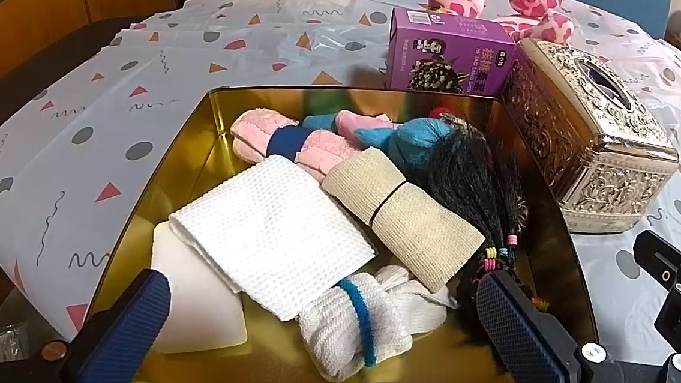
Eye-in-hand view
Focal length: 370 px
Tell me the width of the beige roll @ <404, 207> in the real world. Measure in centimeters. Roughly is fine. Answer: 4 centimeters
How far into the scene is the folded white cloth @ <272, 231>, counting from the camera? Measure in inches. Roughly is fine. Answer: 9 inches
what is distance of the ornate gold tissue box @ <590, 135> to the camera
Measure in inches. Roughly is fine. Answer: 8 inches
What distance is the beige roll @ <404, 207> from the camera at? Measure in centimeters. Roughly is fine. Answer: 22 centimeters
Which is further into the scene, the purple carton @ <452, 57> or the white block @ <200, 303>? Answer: the purple carton
